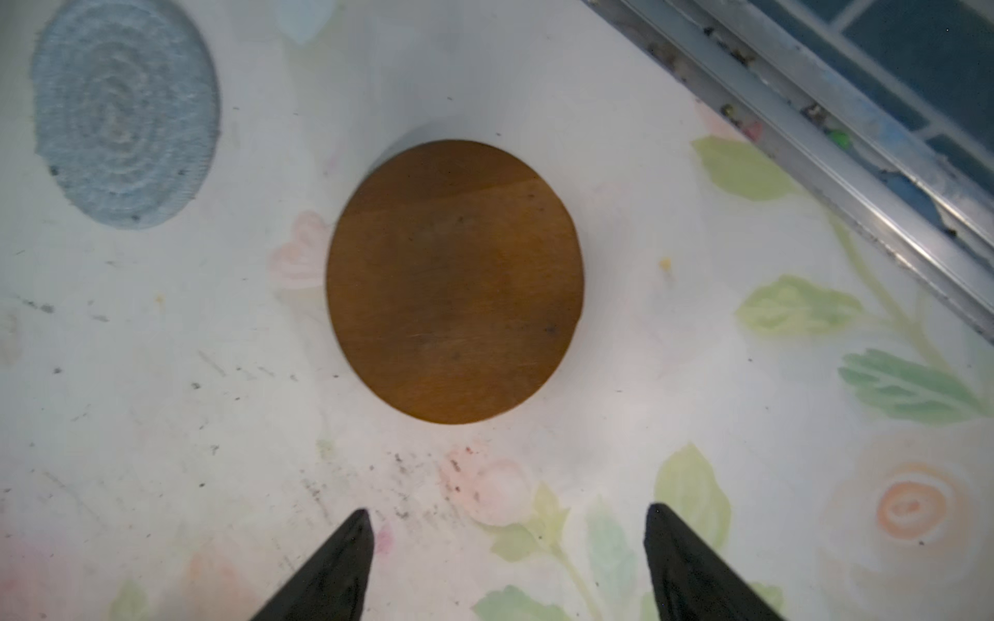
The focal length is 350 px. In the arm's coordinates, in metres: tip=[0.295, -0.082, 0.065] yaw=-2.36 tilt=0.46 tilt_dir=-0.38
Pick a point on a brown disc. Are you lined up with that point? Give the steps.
Brown disc: pixel (457, 266)
Spot straight below the gripper: (530, 437)
Error right in the image: about -0.031 m
Error up in the image: about 0.070 m
Image right, in the arm's axes = (cos(yaw), sin(yaw)) = (cos(-2.36), sin(-2.36)) = (-0.710, -0.704)
Image up, in the arm's axes = (-sin(yaw), cos(yaw)) = (0.704, -0.710)
Move = error right * image right + error up * image up = -0.031 * (-0.710, -0.704) + 0.070 * (0.704, -0.710) = (0.071, -0.028) m
New position = tip + move = (0.295, -0.082) + (0.071, -0.028) = (0.366, -0.110) m
Distance to move = sqrt(0.071^2 + (-0.028)^2) = 0.076 m
Lined up (within 0.02 m)? 0.076 >= 0.02, so no
